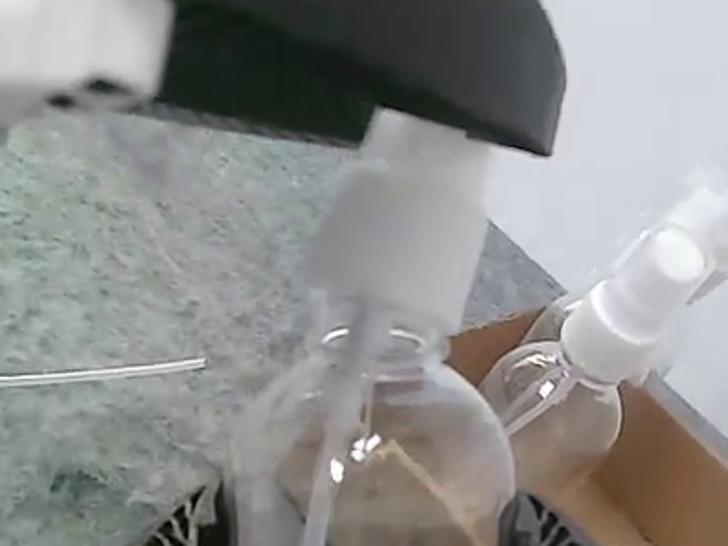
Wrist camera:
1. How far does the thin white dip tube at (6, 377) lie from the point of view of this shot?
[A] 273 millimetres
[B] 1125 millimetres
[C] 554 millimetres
A
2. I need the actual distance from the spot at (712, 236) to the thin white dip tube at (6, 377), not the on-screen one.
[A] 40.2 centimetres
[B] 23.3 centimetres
B
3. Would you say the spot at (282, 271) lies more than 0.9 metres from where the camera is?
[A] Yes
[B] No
B
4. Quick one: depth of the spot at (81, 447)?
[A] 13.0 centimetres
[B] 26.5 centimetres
B
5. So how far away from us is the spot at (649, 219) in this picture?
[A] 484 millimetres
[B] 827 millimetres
A
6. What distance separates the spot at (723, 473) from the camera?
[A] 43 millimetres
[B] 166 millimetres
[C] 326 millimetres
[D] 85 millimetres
C
